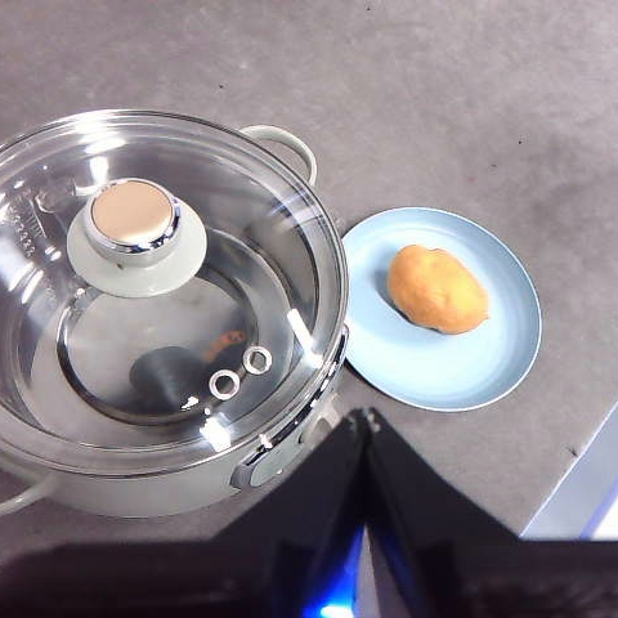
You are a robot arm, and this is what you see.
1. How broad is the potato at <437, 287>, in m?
0.094 m
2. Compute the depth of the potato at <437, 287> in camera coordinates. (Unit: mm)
492 mm
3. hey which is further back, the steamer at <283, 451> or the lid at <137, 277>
the steamer
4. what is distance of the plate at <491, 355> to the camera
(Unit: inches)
20.6 in
